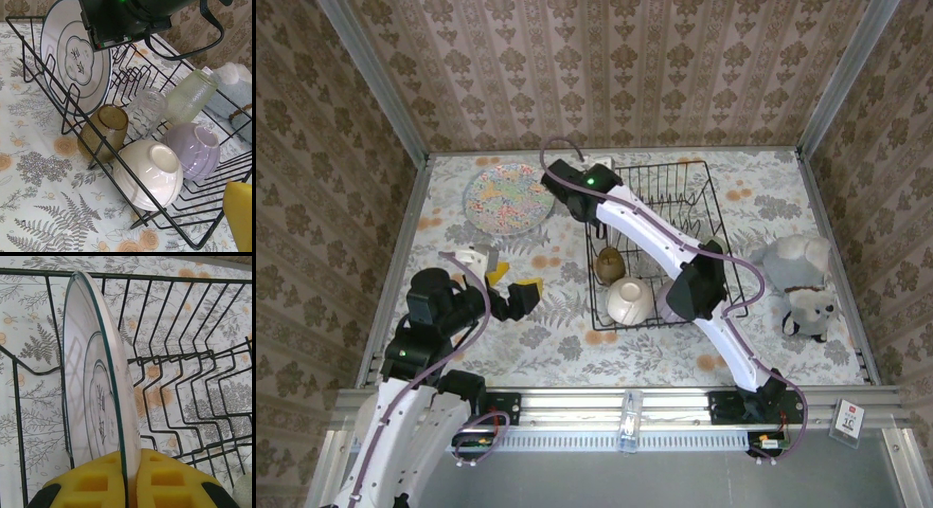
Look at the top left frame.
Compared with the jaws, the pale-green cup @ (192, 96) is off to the right.
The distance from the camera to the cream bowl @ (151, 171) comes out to 31.1 centimeters.
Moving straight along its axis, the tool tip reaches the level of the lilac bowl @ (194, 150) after 23.4 centimeters.
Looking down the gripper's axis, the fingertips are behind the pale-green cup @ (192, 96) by 33.6 centimeters.
